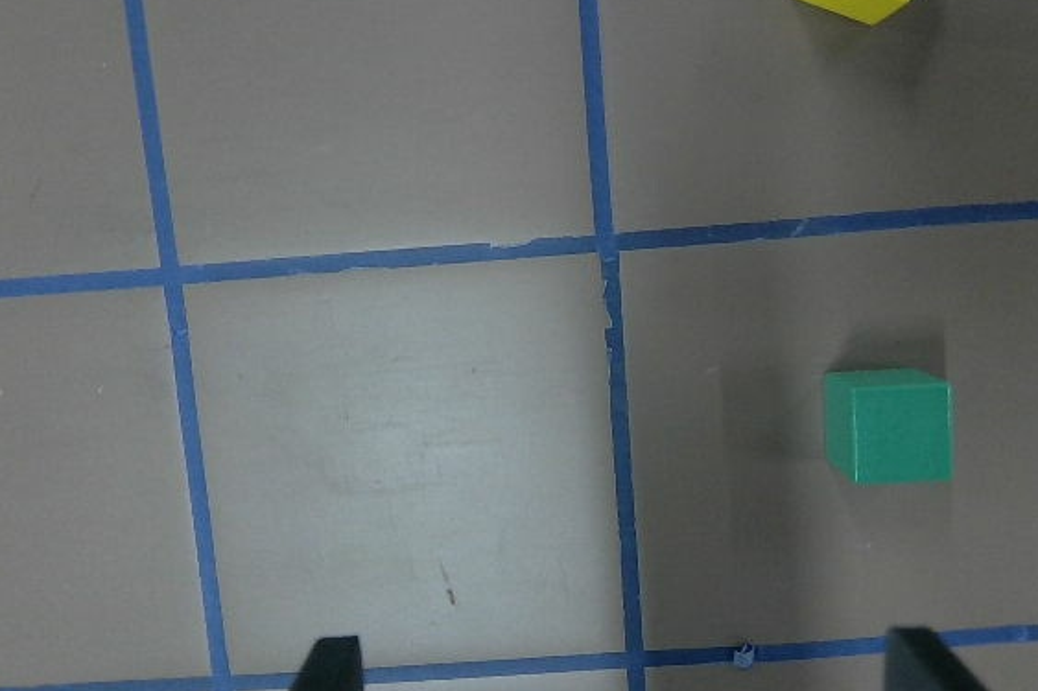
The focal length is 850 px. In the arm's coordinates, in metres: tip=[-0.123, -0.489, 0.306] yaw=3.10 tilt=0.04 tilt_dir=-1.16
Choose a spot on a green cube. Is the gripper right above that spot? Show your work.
Green cube: at (887, 424)
Going straight down, the gripper lands at: (587, 403)
Gap right in the picture ≈ 0.145 m
Gap up in the picture ≈ -0.004 m
Picture right, in the arm's axes = (cos(yaw), sin(yaw)) = (cos(3.10), sin(3.10)) = (-0.999, 0.042)
Picture up, in the arm's axes = (-sin(yaw), cos(yaw)) = (-0.042, -0.999)
Move = gap right × picture right + gap up × picture up = 0.145 × (-0.999, 0.042) + (-0.004) × (-0.042, -0.999) = (-0.145, 0.010) m
Target = tip + move = (-0.123, -0.489) + (-0.145, 0.010) = (-0.268, -0.479) m
Length of the move = √((-0.145)² + 0.010²) = 0.145 m
Lined up (within 0.02 m)? 0.145 ≥ 0.02, so no
